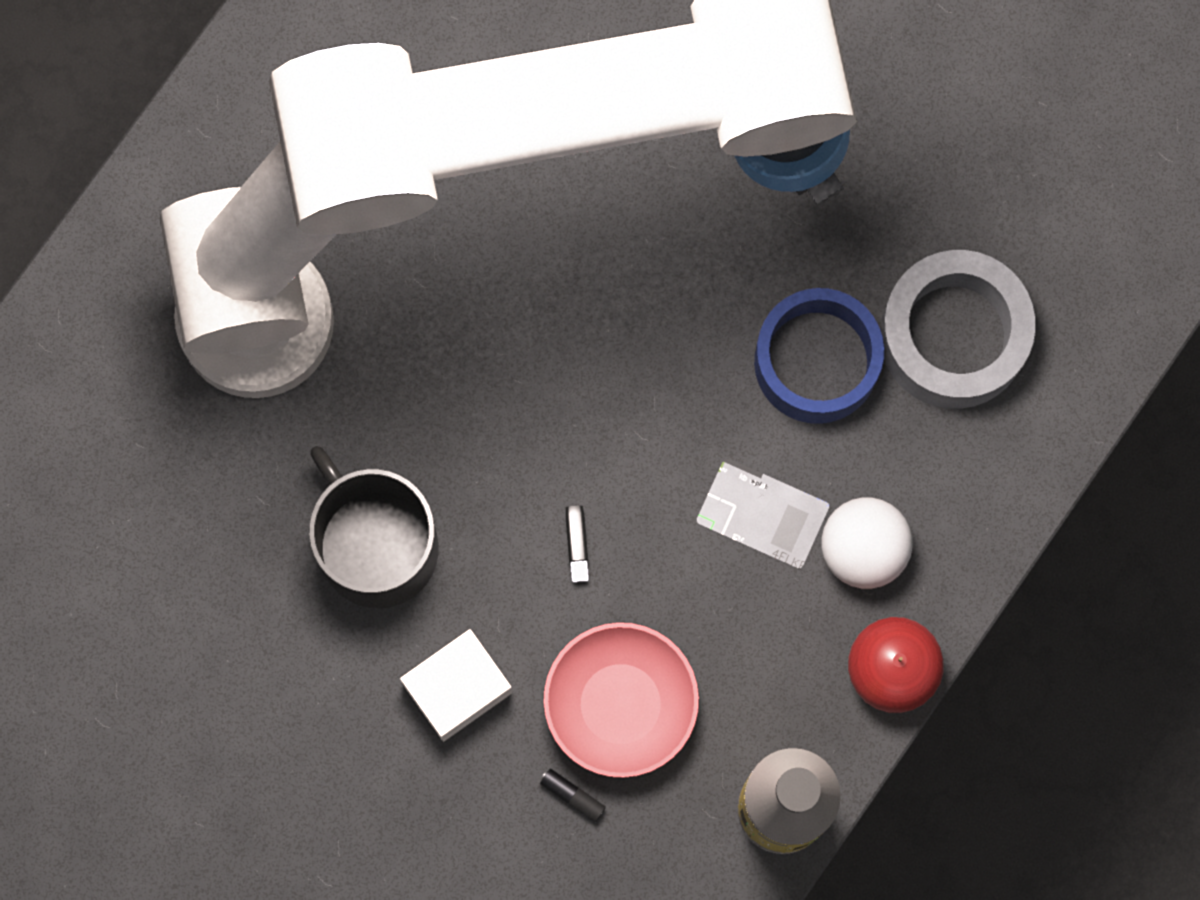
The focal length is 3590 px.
Distance from the box located at (456, 685) to the bowl located at (621, 699)?
[A] 0.2 feet
[B] 0.4 feet
Answer: B
5 feet: is the battery located at (572, 795) farther than that from the camera?
[A] No
[B] Yes
Answer: B
what is distance of the bowl located at (621, 699) to the camera
[A] 44.3 feet
[B] 25.7 feet
[C] 15.0 feet
[D] 8.7 feet
Answer: D
Tell me the distance between the camera and the plug located at (577, 543).
[A] 5.4 feet
[B] 8.7 feet
Answer: B
How far away from the viewer does pixel (1195, 445) sit?
[A] 11.2 feet
[B] 20.3 feet
Answer: A
How far does the box located at (456, 685) lie from the point of view of this shot?
[A] 8.6 feet
[B] 16.2 feet
Answer: A
